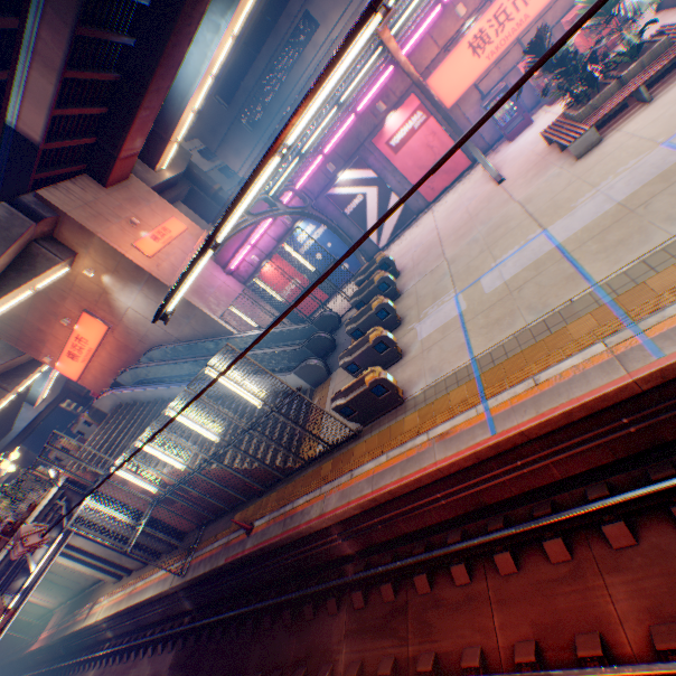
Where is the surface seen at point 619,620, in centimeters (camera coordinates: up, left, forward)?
(-410, -408, 528)

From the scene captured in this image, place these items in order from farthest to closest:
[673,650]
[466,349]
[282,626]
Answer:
[282,626] → [466,349] → [673,650]

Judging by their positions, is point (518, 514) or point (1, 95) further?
point (1, 95)

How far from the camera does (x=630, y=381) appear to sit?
19.5 feet

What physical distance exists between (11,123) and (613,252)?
22.5m

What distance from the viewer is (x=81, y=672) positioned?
68.0 ft

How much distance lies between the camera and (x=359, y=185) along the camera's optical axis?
18746 millimetres

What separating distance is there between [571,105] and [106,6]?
57.3 ft

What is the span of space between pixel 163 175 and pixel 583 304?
2680 cm

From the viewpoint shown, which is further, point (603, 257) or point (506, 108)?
point (506, 108)

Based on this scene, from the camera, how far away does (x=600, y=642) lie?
5242 millimetres

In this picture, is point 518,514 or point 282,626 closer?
point 518,514

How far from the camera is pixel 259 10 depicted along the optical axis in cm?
3084

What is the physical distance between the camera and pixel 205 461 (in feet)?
42.8

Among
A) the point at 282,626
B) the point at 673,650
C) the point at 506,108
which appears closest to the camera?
the point at 673,650

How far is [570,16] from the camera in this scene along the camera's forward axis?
1366 cm

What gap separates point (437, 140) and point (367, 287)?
8.28m

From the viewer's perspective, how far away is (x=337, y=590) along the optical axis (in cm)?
951

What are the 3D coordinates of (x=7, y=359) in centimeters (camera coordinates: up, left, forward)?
(-150, 2296, 2463)

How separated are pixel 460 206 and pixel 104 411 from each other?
68.1 ft

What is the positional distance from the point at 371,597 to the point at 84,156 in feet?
78.1

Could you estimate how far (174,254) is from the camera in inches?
814

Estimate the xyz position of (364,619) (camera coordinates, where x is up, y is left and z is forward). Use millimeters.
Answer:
(-6638, -615, 8526)
